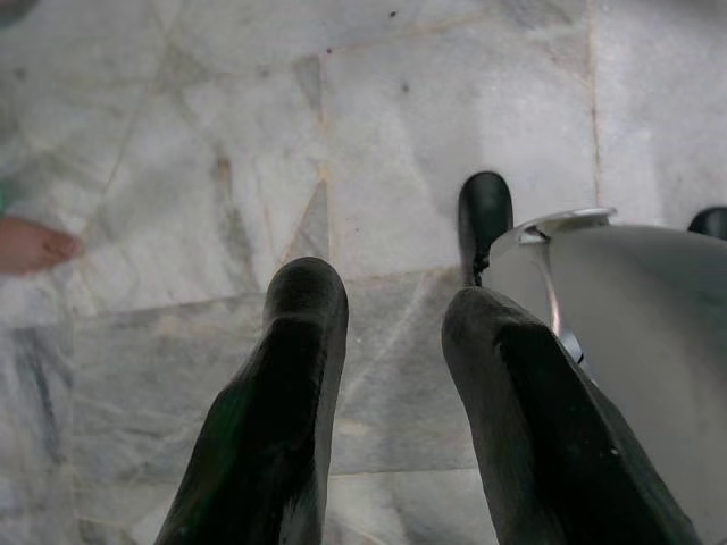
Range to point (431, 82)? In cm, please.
58.6 cm.
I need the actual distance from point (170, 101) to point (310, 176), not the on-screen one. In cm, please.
22.3 cm.
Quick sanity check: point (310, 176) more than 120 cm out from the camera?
No.
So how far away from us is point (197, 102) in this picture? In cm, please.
63.4 cm.
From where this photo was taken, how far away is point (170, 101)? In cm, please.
63.8 cm.
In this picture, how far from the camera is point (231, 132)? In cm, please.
63.8 cm.
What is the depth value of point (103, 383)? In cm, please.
75.4 cm.
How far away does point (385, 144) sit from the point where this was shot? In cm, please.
61.1 cm.
